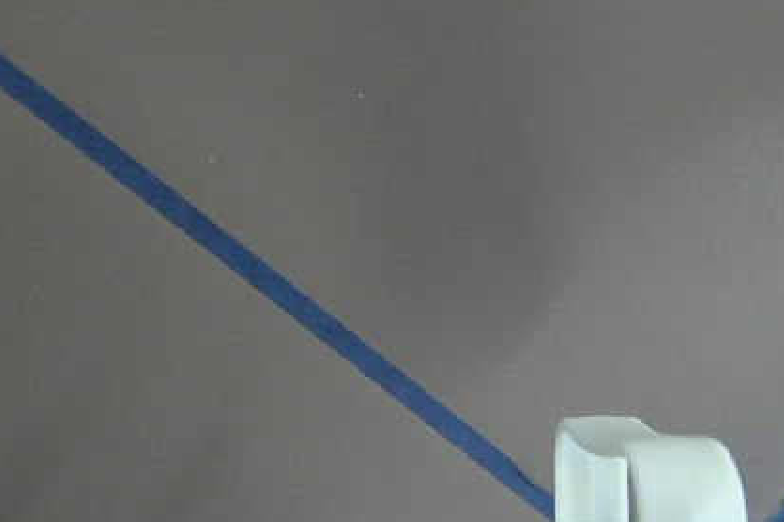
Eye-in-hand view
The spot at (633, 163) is 0.000 meters above the table.
